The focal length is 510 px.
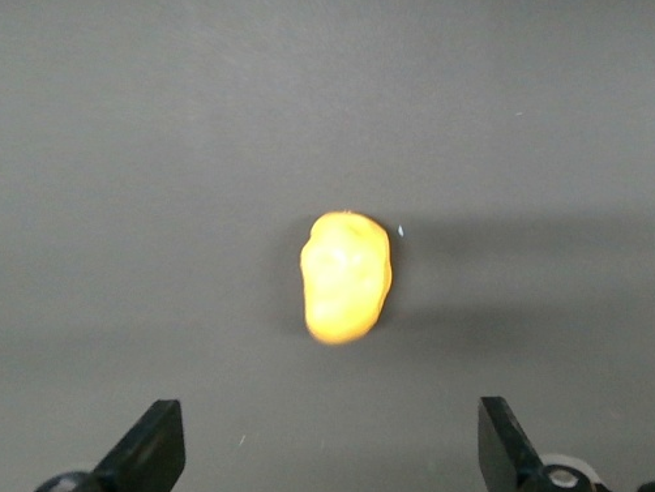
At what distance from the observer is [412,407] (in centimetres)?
40.7

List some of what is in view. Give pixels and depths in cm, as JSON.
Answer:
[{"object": "potato", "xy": [345, 276], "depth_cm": 33.5}]

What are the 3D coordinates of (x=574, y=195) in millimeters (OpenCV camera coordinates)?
(183, -38, 361)

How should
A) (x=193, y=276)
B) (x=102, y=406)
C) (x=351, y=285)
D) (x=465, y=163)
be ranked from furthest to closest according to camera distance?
(x=102, y=406) → (x=193, y=276) → (x=465, y=163) → (x=351, y=285)

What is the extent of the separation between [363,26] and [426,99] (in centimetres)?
6.7

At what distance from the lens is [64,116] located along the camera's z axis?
379 mm

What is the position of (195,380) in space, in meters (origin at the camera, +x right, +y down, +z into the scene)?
(-0.106, 0.108, 0.416)

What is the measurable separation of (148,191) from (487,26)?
0.27 m

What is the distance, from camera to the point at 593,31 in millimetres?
337

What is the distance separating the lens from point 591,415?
0.40m

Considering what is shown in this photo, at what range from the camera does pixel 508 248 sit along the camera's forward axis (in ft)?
1.23

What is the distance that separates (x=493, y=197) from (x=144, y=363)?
0.30 meters

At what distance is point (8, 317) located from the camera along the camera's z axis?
417 mm

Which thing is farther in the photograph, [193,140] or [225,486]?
[225,486]

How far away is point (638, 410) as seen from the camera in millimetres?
391

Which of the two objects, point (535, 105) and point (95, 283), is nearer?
point (535, 105)

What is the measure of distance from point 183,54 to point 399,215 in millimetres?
193

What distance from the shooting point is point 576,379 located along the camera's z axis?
390 millimetres
